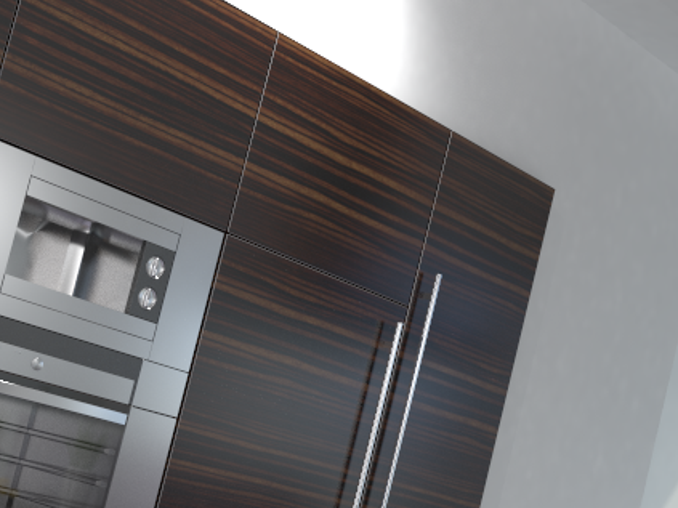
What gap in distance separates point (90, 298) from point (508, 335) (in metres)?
1.63

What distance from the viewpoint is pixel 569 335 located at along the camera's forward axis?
5.30m

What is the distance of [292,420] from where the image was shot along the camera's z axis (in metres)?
4.24

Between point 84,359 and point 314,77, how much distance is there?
112 centimetres

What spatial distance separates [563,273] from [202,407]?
5.84ft

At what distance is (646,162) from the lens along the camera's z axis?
18.3 feet

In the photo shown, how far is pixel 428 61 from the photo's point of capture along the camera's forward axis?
4.67 m

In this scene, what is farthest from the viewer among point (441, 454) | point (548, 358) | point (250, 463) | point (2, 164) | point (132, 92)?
point (548, 358)

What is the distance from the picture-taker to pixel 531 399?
5.16 metres

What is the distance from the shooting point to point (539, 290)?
515 centimetres

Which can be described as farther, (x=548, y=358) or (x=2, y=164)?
(x=548, y=358)

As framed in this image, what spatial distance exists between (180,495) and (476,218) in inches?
57.7

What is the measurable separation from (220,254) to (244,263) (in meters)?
0.09

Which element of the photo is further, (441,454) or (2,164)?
(441,454)

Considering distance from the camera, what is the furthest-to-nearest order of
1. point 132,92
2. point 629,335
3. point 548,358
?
point 629,335, point 548,358, point 132,92

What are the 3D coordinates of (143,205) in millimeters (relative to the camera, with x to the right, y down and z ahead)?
(-519, -125, 3822)

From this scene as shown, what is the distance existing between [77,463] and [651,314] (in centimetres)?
278

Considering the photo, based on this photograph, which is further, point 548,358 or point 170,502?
point 548,358

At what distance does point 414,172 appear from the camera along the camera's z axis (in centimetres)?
456

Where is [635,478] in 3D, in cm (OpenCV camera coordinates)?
(120, 91, 567)

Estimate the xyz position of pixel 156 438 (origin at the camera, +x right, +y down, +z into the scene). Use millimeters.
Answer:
(-501, 506, 3884)

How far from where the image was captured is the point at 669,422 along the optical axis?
292 inches

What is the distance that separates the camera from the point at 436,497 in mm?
4719
